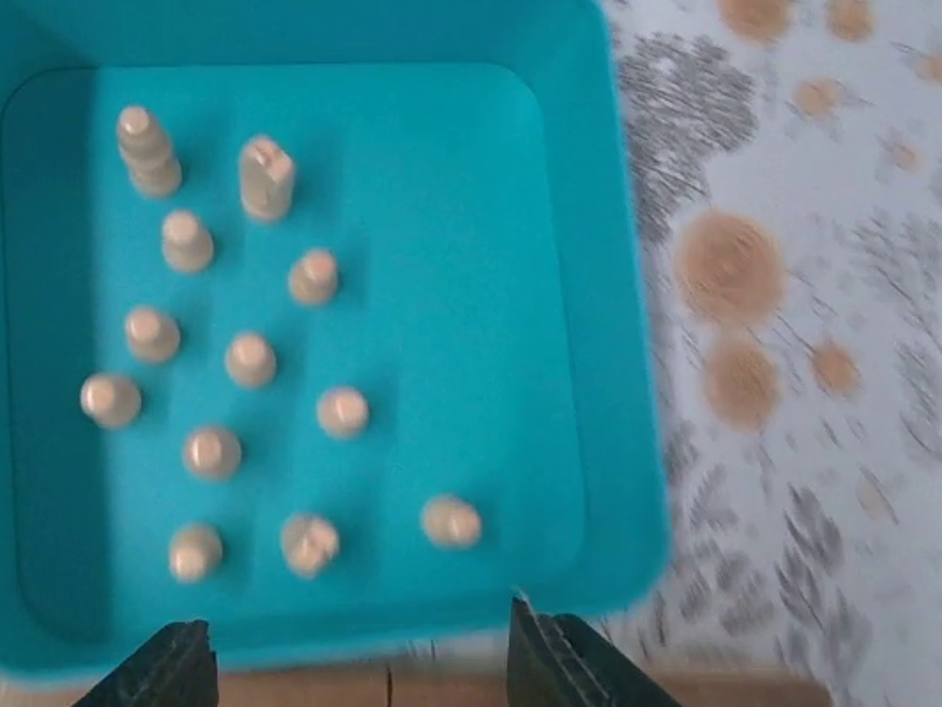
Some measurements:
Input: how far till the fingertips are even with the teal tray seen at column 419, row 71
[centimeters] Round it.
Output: The teal tray seen at column 419, row 71: 22 cm.
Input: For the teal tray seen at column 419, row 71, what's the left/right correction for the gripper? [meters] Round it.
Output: It's 0.01 m to the right.
